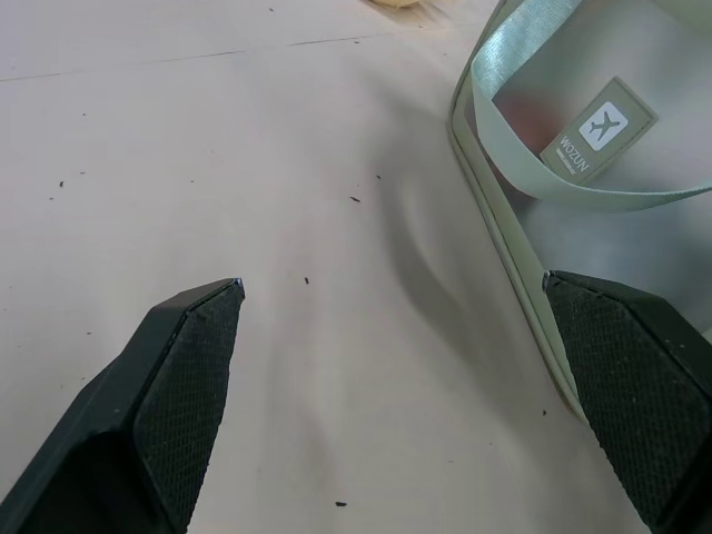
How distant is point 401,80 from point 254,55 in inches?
4.58

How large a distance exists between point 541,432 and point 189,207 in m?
0.18

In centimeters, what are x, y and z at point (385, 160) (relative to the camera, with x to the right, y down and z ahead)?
(1.6, -6.5, 27.2)

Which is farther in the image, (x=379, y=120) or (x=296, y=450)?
(x=379, y=120)

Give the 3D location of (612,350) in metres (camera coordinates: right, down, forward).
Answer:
(0.044, 0.015, 0.076)

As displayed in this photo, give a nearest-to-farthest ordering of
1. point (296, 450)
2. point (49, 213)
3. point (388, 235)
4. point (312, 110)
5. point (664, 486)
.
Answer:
point (664, 486), point (296, 450), point (49, 213), point (388, 235), point (312, 110)

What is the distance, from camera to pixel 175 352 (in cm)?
6.7

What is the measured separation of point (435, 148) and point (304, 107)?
9.2cm

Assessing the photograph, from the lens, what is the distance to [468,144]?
0.28m

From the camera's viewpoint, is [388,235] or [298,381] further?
[388,235]

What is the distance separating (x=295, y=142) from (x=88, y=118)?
11.0cm

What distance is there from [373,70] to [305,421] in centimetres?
29.0

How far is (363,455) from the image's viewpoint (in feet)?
0.49

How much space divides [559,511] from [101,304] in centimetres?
18.3

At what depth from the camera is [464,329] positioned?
20.1 cm

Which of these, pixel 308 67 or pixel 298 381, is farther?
pixel 308 67

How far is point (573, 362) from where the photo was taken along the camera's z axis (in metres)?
0.09

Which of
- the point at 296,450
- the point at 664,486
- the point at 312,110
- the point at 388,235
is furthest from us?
the point at 312,110

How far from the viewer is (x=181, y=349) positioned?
0.227 ft

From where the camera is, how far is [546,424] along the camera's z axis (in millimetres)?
179

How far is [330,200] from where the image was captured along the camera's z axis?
0.24 metres

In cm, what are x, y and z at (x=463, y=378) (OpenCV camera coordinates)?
(4.4, 4.8, 18.3)

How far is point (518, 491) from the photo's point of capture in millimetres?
157
